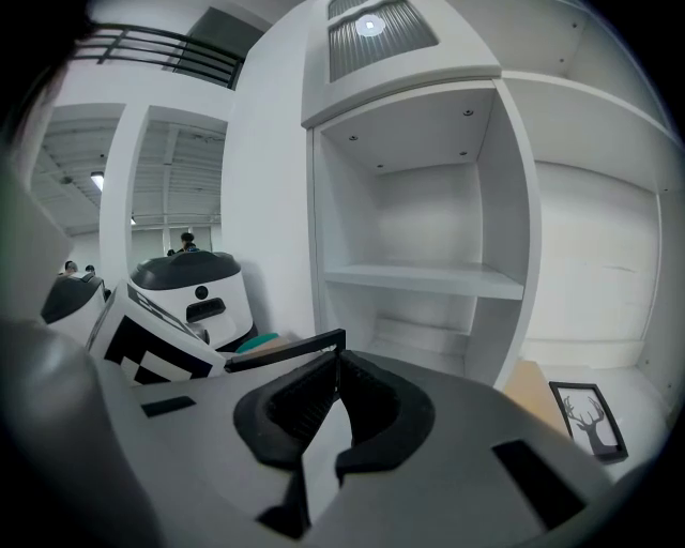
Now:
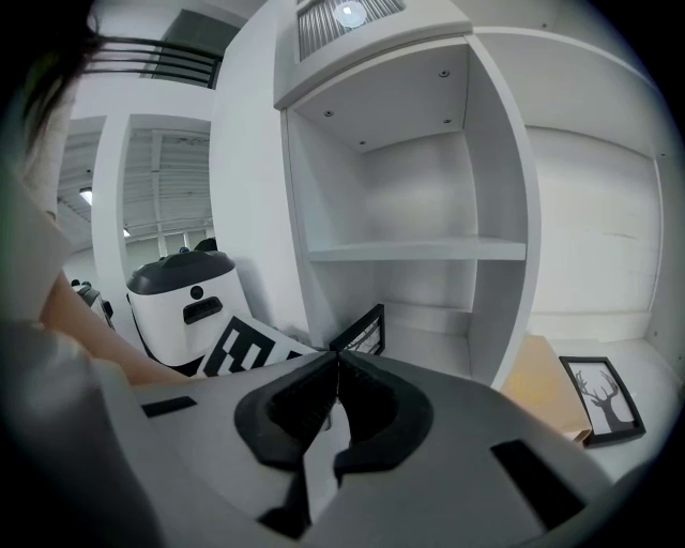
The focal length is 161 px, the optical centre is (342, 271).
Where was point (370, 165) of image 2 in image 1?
[385, 187]
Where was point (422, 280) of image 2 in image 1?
[425, 302]
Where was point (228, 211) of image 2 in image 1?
[238, 213]
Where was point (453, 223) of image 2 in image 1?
[459, 250]
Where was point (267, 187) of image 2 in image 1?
[280, 196]
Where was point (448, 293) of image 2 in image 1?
[449, 315]
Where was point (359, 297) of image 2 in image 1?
[364, 313]
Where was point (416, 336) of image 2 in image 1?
[416, 355]
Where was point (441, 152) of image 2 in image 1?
[454, 181]
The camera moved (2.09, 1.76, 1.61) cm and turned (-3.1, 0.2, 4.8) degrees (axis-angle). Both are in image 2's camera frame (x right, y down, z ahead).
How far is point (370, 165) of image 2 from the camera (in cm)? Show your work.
Match in image 1: (385, 187)
Lens distortion: too large to triangulate
Depth by eye ≈ 37.2 cm
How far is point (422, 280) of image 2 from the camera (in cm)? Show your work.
Match in image 1: (425, 302)
Lens distortion: small
Without the rotation = (425, 302) rotated by (3.1, -0.2, -4.8) degrees = (426, 286)
Disparity in y = 286 - 280 = 6 px, too small to triangulate
Depth by eye ≈ 38.9 cm
